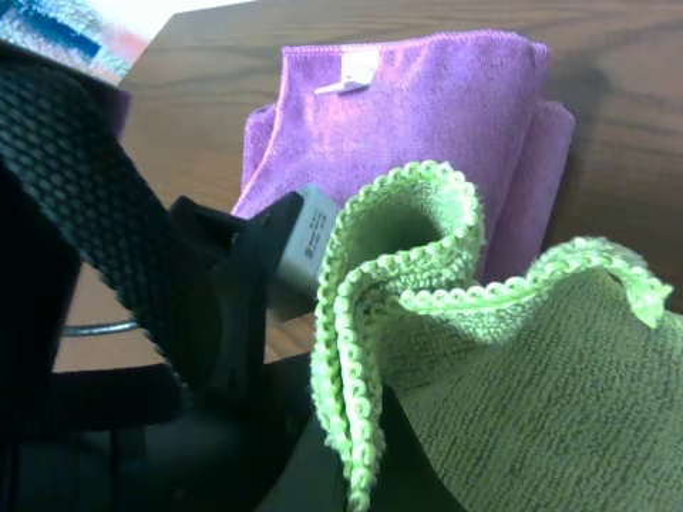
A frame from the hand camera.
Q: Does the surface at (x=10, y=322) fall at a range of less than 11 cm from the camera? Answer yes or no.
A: Yes.
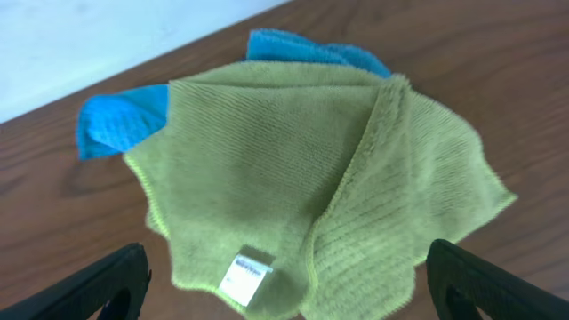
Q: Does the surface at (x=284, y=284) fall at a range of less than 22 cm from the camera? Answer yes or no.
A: Yes.
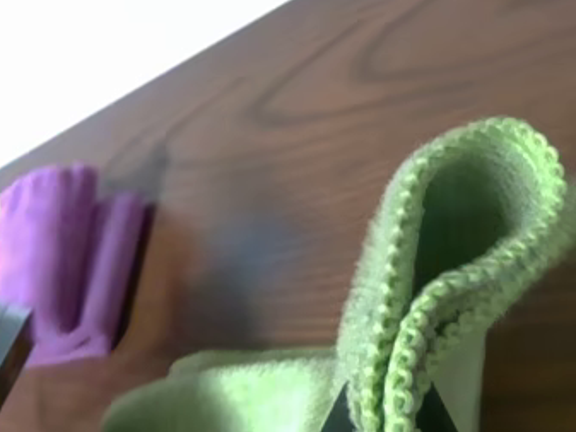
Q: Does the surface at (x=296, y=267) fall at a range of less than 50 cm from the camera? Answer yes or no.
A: Yes.
